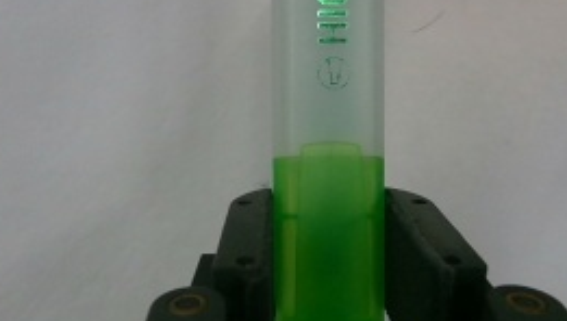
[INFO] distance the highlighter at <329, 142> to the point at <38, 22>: 11.2 centimetres
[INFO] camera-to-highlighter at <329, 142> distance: 8.3 centimetres
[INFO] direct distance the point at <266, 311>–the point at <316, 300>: 1.6 centimetres
